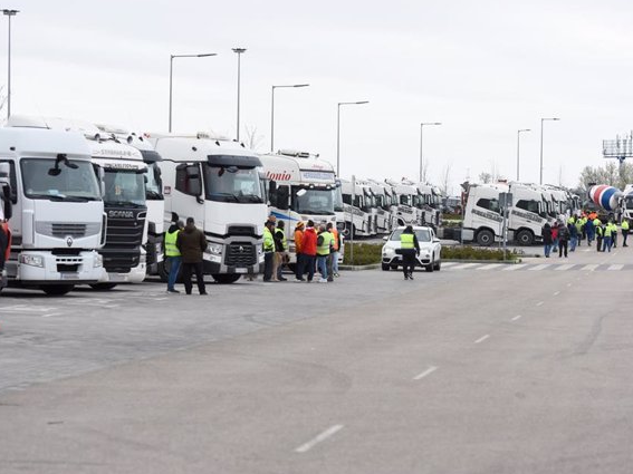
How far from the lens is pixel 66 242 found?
28.3m

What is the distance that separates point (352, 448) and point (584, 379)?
17.9 feet

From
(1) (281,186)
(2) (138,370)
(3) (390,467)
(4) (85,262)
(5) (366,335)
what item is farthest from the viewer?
(1) (281,186)

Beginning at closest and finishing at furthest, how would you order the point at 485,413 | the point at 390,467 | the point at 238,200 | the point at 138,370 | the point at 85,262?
the point at 390,467 < the point at 485,413 < the point at 138,370 < the point at 85,262 < the point at 238,200

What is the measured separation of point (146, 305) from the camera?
27.5 m

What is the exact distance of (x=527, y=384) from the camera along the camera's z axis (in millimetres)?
14366

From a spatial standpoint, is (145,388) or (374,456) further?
(145,388)

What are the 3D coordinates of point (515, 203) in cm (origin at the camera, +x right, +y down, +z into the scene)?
(1050, -177, 7491)

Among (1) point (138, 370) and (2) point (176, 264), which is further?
(2) point (176, 264)

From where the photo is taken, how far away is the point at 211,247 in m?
35.2

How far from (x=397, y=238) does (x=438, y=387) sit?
34651mm

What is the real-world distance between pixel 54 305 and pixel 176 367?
11118 millimetres

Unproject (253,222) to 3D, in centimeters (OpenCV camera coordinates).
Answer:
(-158, -37, 3586)

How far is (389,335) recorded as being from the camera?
20.9 metres

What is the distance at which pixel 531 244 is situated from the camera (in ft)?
252

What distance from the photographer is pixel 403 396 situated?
13.2 m

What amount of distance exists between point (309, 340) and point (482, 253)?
1548 inches

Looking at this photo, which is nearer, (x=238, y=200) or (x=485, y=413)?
(x=485, y=413)

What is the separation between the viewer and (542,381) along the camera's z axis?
1457 cm

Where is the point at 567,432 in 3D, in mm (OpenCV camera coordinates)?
(1933, 1504, 10919)

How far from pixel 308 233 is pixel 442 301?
9.12 metres

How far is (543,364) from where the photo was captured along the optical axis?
1651 cm

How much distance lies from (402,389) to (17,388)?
380 centimetres
